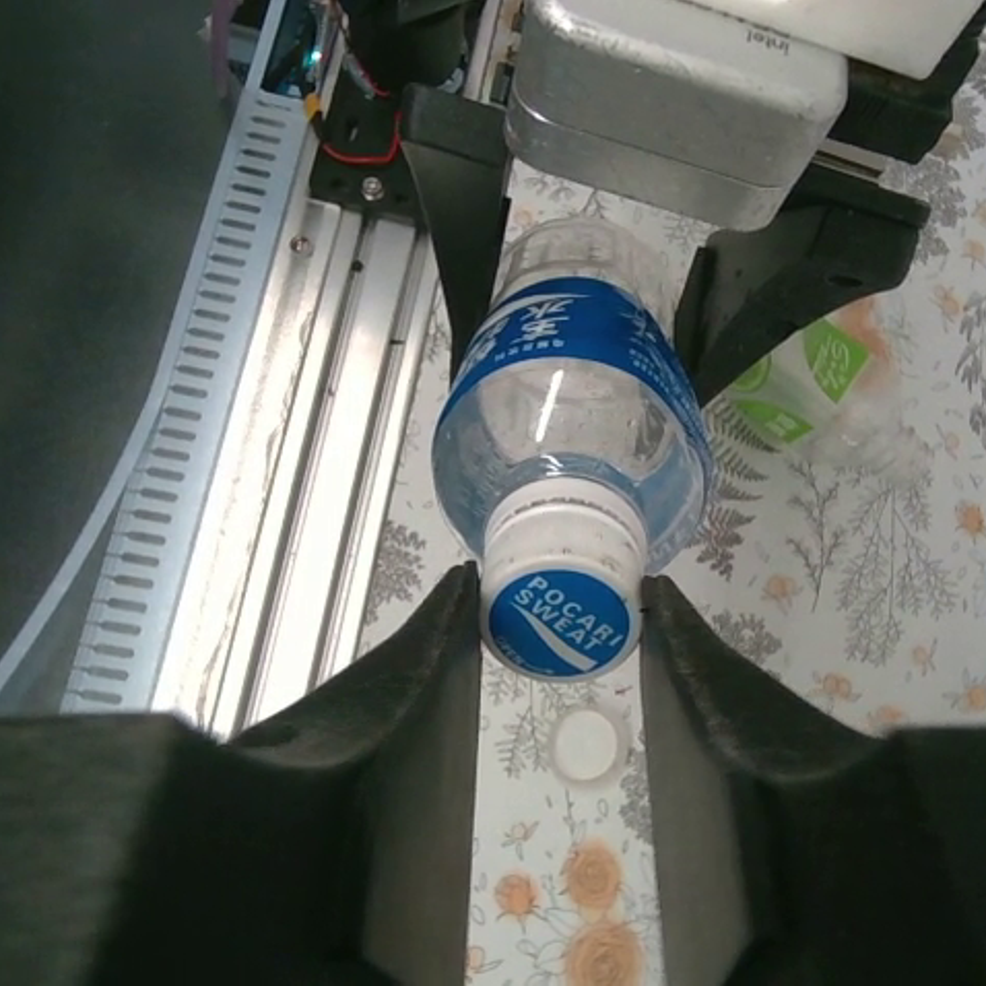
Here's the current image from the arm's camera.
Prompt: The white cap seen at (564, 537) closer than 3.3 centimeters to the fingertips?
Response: yes

